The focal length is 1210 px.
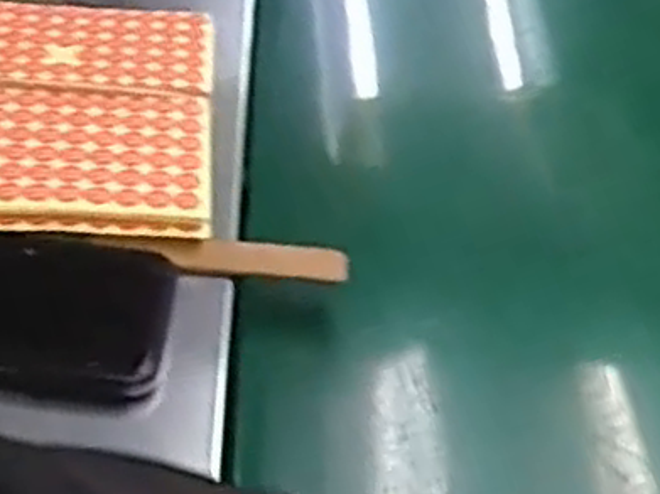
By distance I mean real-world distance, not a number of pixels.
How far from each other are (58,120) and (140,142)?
46 mm

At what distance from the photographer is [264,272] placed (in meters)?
0.577

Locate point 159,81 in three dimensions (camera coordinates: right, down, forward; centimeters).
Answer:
(-9.0, -8.8, 63.5)

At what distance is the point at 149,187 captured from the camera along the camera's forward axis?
58.1cm

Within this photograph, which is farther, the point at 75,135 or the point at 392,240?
the point at 392,240

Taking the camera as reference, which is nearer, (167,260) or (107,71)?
(167,260)

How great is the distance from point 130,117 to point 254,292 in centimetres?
11.8

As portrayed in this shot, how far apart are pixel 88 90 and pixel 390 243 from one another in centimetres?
71.0

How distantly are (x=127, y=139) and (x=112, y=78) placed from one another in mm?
45

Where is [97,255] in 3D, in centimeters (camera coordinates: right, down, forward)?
(-10.9, 0.4, 56.1)

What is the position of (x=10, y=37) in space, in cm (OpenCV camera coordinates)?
(-17.4, -11.4, 65.0)

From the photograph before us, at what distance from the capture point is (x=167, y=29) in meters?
0.664

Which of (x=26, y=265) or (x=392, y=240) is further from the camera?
(x=392, y=240)

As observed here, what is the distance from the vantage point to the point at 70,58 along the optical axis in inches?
25.31

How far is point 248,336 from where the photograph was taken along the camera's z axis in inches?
22.98

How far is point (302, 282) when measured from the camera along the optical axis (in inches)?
22.75

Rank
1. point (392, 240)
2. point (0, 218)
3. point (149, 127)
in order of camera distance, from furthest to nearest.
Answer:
1. point (392, 240)
2. point (149, 127)
3. point (0, 218)

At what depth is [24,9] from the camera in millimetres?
671

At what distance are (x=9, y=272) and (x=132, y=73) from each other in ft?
0.440

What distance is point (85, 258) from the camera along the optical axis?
0.563m

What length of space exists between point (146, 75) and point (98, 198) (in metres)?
0.094

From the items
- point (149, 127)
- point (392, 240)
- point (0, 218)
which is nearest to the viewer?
point (0, 218)

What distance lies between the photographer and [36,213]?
0.561 m
